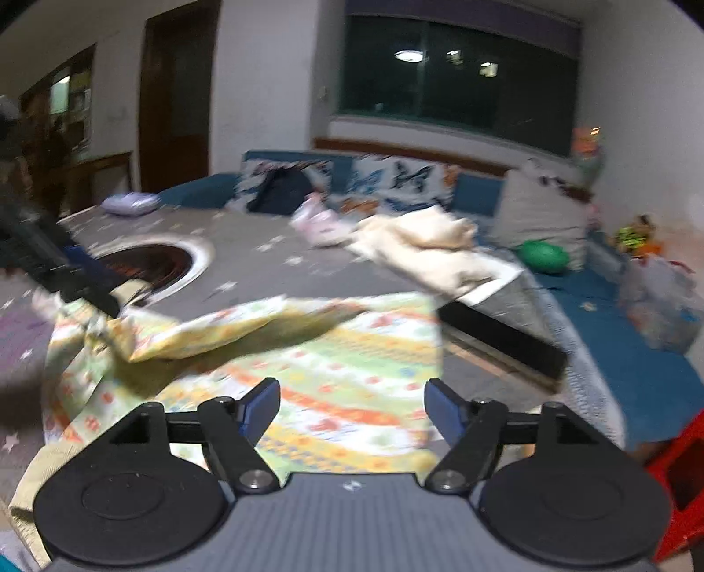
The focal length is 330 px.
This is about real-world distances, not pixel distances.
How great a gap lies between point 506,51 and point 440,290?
2.763 m

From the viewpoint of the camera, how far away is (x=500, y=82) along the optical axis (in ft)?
6.604

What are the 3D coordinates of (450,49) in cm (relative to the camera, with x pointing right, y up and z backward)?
(80.8, 207.9, -197.7)

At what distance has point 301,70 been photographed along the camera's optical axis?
1.738 meters

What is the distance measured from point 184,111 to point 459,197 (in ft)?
7.725

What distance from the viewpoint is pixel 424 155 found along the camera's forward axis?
2008 mm

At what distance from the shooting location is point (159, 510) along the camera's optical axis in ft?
0.123

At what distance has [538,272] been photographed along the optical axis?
1.382m

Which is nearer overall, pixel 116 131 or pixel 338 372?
pixel 338 372

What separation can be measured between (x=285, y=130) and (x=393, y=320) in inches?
82.53

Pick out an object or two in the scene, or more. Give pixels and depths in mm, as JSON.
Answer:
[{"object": "green ball", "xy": [543, 258], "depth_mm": 1371}]

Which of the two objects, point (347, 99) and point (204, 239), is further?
point (347, 99)

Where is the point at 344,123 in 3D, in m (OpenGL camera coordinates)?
(-0.055, 1.450, -2.340)

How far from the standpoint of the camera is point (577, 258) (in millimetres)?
1468

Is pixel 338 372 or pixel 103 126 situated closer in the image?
pixel 338 372

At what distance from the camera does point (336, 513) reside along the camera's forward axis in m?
0.044

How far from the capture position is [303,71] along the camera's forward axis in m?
1.739

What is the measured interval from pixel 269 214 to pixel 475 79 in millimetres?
2042
